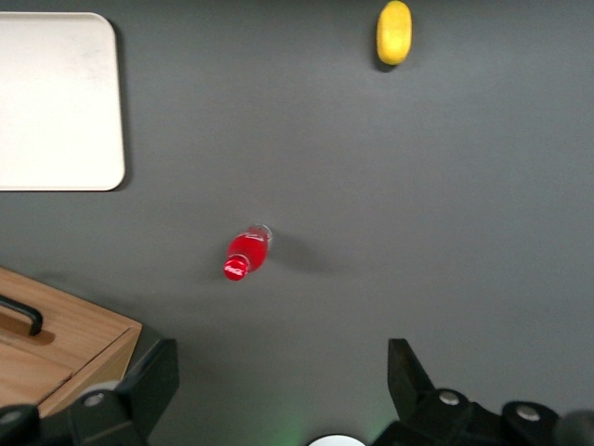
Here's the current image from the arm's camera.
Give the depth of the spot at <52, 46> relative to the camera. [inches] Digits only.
21.9

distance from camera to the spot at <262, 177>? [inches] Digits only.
23.1

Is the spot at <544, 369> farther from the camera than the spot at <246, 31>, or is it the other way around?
spot at <544, 369>

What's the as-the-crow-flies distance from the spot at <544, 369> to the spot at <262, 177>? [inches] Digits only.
24.1

